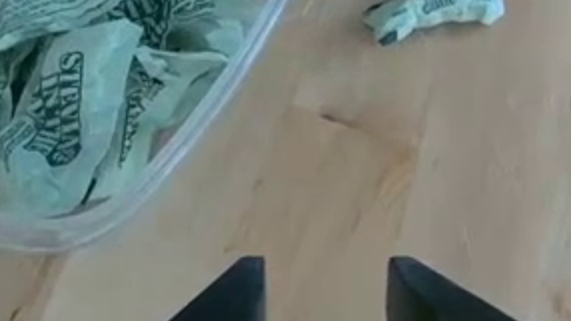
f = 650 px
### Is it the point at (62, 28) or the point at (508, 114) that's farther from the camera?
The point at (508, 114)

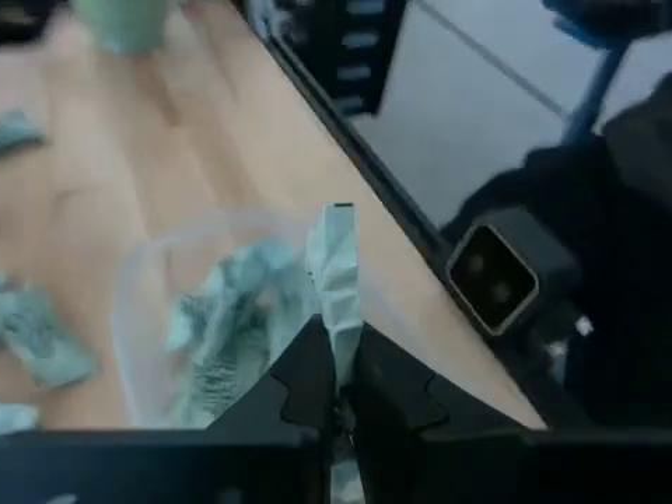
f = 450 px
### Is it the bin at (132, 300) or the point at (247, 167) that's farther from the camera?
The point at (247, 167)

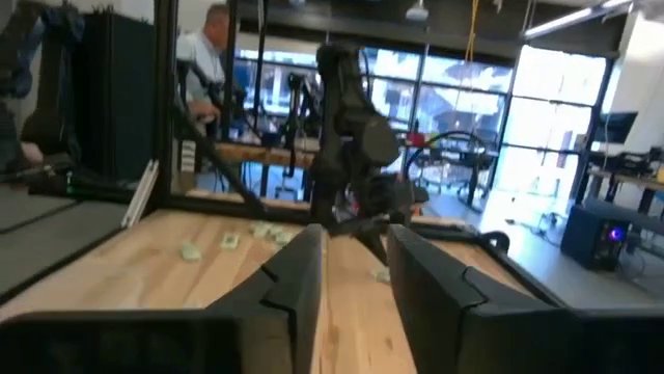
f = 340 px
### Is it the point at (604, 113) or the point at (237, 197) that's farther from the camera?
The point at (604, 113)

